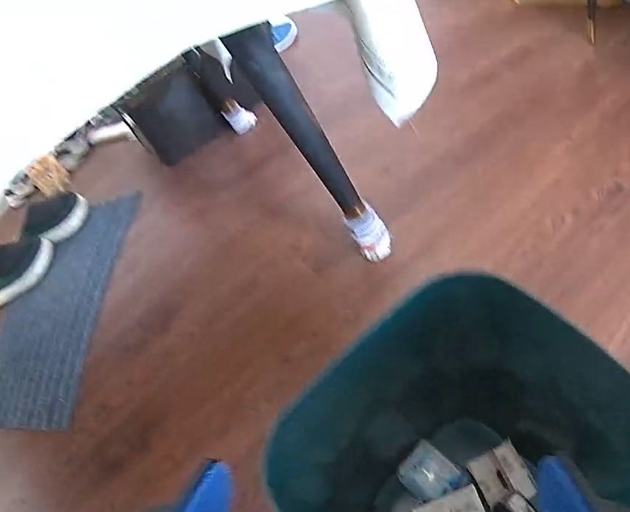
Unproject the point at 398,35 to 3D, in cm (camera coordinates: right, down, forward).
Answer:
(6.5, -19.8, 36.4)

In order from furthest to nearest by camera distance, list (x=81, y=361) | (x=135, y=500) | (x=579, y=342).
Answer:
(x=81, y=361), (x=135, y=500), (x=579, y=342)

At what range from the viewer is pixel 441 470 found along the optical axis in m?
0.46

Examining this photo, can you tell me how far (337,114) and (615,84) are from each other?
0.65 m

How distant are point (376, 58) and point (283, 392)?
0.44 metres

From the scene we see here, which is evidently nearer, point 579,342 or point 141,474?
point 579,342

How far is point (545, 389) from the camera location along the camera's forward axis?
13.07 inches

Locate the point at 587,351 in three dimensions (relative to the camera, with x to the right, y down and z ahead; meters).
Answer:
(0.179, 0.058, 0.256)

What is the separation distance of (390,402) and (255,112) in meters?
0.88

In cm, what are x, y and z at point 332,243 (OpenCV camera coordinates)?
(2.8, -2.1, 74.6)

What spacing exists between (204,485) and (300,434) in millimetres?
225

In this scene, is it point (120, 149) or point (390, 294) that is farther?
point (120, 149)

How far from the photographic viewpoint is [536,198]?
2.261 ft

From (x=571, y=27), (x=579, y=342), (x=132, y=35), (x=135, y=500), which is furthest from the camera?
(x=571, y=27)

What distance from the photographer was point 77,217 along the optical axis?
102.2 cm

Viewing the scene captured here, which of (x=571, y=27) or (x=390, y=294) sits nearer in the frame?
(x=390, y=294)

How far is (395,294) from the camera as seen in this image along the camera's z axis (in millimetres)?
651

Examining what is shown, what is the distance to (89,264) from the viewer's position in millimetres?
931

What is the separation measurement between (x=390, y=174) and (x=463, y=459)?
51.4 cm

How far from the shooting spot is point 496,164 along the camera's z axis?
2.487 feet

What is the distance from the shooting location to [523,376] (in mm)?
353

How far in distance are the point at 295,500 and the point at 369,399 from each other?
0.353 feet

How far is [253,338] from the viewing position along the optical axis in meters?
0.68
